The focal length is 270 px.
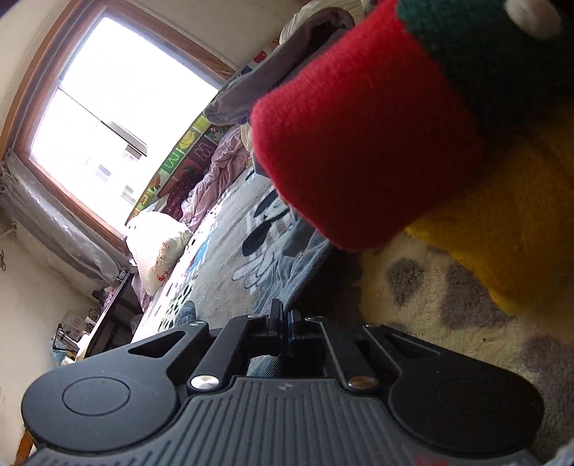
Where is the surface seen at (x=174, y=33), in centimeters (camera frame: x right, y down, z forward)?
(-68.9, -131.4, 119.4)

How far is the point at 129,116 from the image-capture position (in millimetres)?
1454

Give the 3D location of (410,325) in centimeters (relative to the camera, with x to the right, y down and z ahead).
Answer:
(4.6, 3.1, 8.7)

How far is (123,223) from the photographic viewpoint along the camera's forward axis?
1.738 metres

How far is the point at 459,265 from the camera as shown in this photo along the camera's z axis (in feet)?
0.272

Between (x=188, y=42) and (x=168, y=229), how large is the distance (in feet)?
3.938

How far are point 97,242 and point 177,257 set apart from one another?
1.142 metres

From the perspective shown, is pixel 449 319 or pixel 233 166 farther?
pixel 233 166

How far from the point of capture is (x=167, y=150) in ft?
5.007

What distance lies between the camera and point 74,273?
1.779 m

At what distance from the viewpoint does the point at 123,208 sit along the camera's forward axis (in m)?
1.698

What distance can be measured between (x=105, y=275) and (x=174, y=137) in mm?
1136

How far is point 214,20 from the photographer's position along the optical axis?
3.901 feet

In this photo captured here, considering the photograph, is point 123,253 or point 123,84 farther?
point 123,253

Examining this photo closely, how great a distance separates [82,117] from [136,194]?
2.531ft

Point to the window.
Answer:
(107,118)

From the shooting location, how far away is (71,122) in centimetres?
136.7

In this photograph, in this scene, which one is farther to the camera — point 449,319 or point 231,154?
point 231,154
